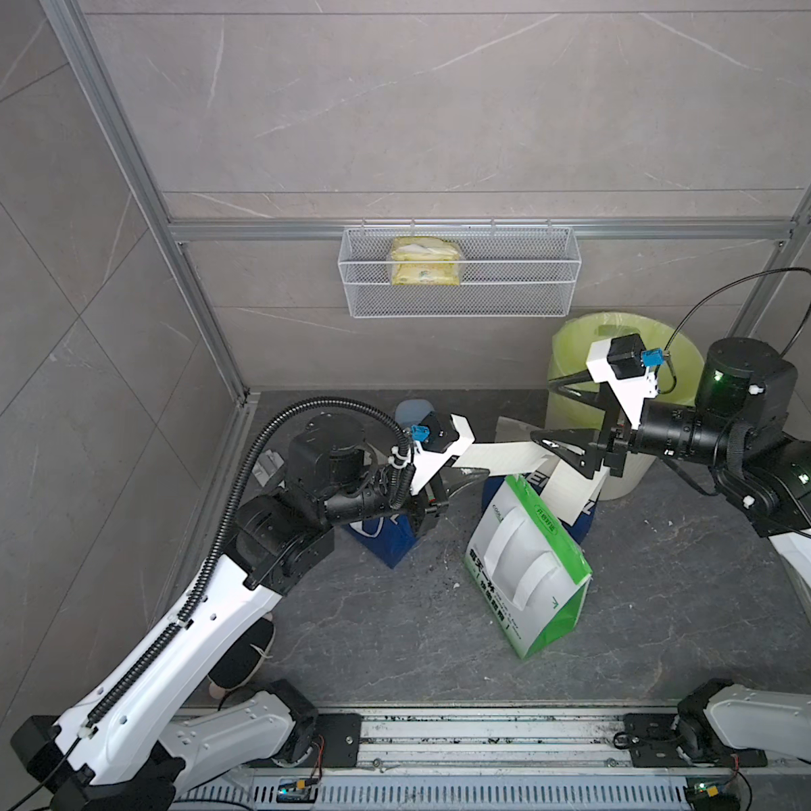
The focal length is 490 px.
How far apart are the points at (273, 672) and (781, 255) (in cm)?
121.3
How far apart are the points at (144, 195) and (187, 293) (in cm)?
19.9
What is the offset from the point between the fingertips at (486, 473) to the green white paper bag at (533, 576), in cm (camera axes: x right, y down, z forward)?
7.2, 15.2, 10.0
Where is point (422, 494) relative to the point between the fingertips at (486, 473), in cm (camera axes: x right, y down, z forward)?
-7.3, 1.5, -7.6
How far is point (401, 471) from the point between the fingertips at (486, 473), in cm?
11.4
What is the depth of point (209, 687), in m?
0.76
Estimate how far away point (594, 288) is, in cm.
105.5
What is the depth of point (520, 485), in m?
0.74
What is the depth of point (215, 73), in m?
0.76
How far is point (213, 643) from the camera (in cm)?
41.6
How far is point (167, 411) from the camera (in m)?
0.96
